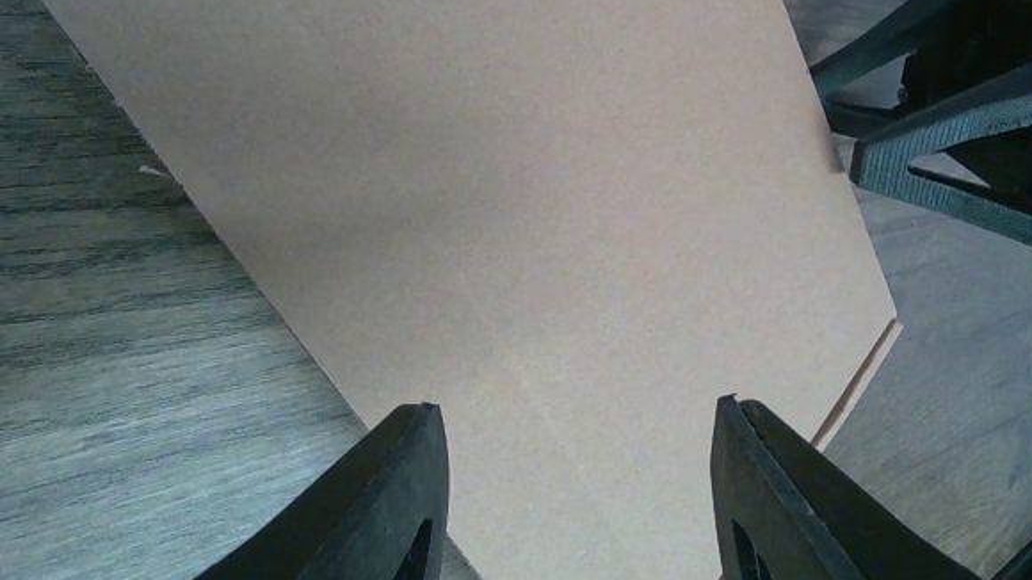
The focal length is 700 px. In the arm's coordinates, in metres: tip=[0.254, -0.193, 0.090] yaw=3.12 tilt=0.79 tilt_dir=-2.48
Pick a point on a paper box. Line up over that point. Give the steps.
Paper box: pixel (481, 95)
Going straight down, the gripper lands at: (421, 375)
Gap right in the picture ≈ 0.013 m
Gap up in the picture ≈ 0.055 m
Picture right, in the arm's axes = (cos(yaw), sin(yaw)) = (cos(3.12), sin(3.12)) = (-1.000, 0.022)
Picture up, in the arm's axes = (-sin(yaw), cos(yaw)) = (-0.022, -1.000)
Move = gap right · picture right + gap up · picture up = 0.013 · (-1.000, 0.022) + 0.055 · (-0.022, -1.000) = (-0.014, -0.055) m
New position = tip + move = (0.254, -0.193) + (-0.014, -0.055) = (0.240, -0.248) m
Length of the move = √((-0.014)² + (-0.055)²) = 0.057 m
Lined up before moving (within 0.02 m)? 0.057 ≥ 0.02, so no
